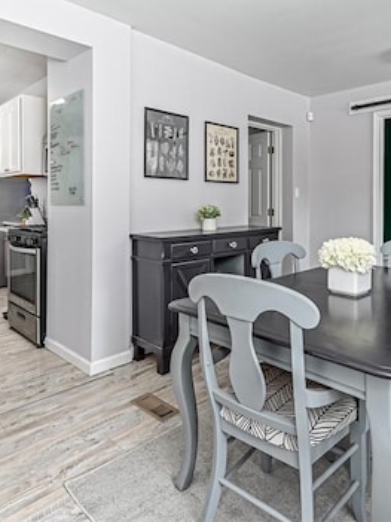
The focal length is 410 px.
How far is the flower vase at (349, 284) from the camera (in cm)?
187.4
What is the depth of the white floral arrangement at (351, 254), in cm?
184.6
